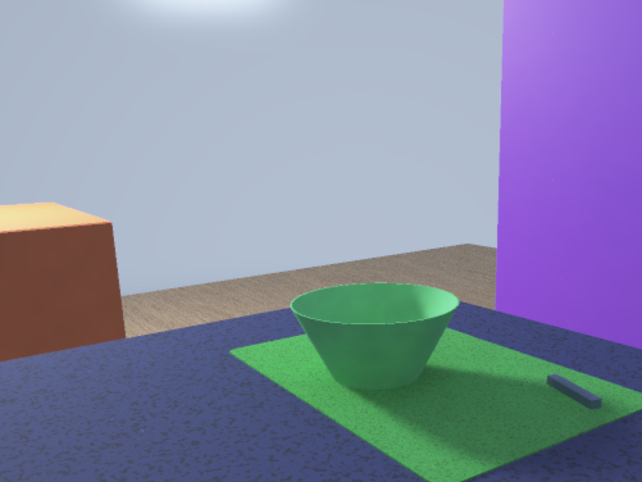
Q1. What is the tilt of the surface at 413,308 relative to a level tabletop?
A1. 63 deg

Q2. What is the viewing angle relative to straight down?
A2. 81 deg

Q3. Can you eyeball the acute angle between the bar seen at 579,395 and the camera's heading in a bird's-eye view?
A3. 14 deg

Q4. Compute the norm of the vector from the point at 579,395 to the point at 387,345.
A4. 17.8 cm

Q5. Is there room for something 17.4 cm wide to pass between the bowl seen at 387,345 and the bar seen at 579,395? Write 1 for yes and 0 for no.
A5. 0

